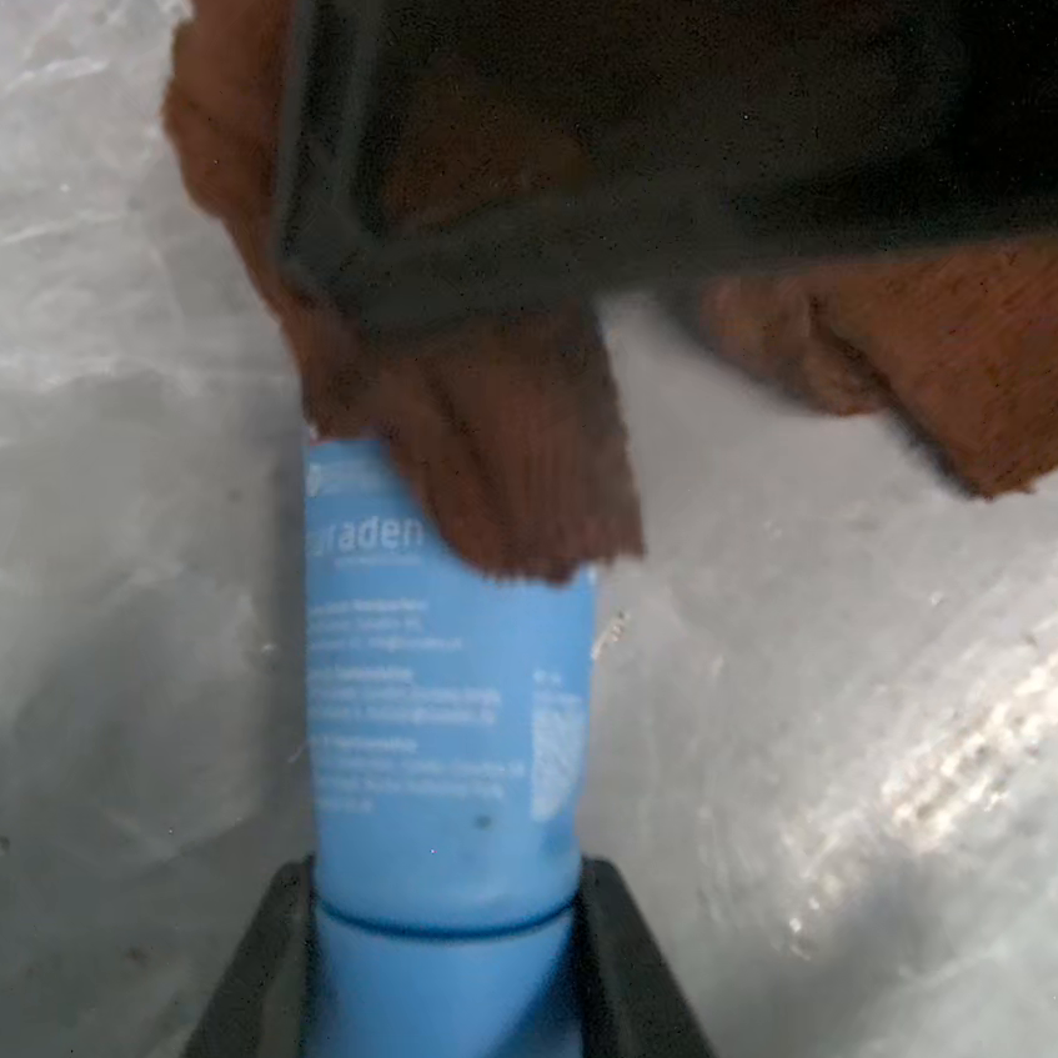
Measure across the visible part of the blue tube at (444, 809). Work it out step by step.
Actual span ~ 2.8 cm
Edge pixels: (316, 808), (572, 810)
Span in the image = sqrt((572 - 316)**2 + (810 - 808)**2) = 256 px
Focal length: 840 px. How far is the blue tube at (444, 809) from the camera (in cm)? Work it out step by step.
Distance from the camera = focal length * actual span / span in the image = 840 * 2.8 / 256 = 9.2 cm
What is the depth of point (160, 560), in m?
0.11
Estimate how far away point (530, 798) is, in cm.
9.0
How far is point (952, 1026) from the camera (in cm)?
9.4
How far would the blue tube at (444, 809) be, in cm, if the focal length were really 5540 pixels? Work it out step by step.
Distance from the camera = focal length * actual span / span in the image = 5540 * 2.8 / 256 = 60.6 cm
